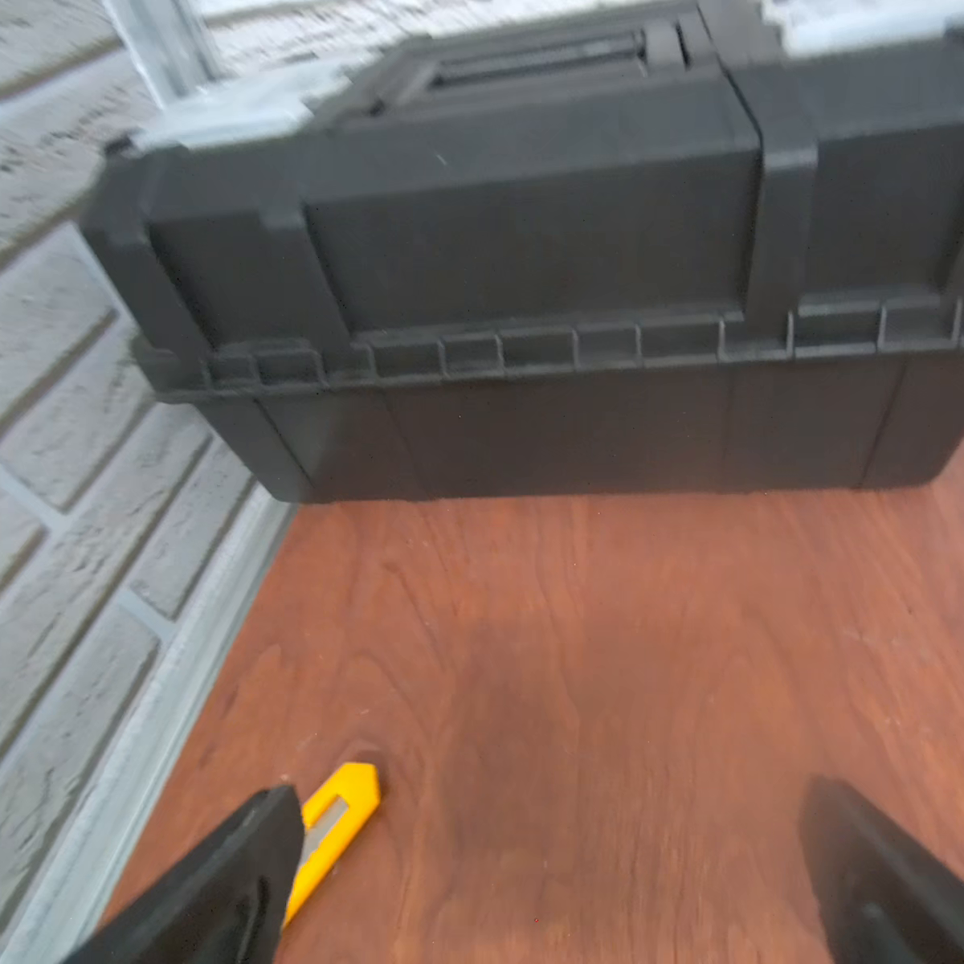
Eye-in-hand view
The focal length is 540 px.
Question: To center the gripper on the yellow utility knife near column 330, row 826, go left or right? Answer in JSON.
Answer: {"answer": "left"}

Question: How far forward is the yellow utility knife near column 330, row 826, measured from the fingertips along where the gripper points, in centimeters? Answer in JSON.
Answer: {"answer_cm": 8.0}

